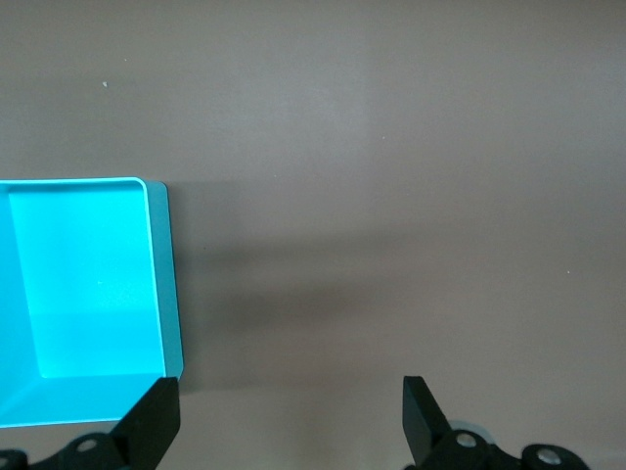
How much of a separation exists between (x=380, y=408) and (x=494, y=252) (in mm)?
321

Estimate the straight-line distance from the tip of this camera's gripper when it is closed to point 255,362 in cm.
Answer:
47.2

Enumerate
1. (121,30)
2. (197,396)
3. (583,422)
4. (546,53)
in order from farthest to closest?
1. (583,422)
2. (197,396)
3. (546,53)
4. (121,30)

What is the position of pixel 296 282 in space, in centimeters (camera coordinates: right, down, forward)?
(-2.9, 6.6, 58.3)

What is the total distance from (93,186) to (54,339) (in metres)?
0.247

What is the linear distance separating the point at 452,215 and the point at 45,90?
1.964 feet

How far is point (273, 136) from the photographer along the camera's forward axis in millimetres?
536

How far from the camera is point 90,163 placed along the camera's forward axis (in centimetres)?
52.8

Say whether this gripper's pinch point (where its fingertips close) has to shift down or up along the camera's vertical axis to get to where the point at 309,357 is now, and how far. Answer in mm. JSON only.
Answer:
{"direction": "down", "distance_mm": 129}

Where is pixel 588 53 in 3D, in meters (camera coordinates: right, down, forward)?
(0.389, -0.265, 0.537)

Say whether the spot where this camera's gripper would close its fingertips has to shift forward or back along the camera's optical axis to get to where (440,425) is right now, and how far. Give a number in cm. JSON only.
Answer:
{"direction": "back", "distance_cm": 5.0}

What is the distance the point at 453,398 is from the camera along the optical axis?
2.114ft

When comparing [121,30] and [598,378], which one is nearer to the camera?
[121,30]

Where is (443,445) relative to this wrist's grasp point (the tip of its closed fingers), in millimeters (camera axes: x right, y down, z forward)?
(45, -6, -62)

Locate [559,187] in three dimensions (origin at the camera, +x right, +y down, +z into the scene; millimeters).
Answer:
(374, -79, 577)

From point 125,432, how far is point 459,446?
9.7 centimetres

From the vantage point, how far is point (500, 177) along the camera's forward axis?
0.568m

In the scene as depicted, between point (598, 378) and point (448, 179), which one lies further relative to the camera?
point (598, 378)

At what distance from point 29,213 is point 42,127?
0.122 meters

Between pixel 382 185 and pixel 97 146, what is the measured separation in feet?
1.339

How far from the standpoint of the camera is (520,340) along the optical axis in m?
0.628

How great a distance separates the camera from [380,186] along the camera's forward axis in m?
0.560

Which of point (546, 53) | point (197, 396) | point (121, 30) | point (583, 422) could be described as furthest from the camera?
point (583, 422)

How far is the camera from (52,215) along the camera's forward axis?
536 millimetres

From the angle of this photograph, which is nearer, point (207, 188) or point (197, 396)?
point (207, 188)

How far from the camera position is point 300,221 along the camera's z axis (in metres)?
0.564

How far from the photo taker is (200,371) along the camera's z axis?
1.985 ft
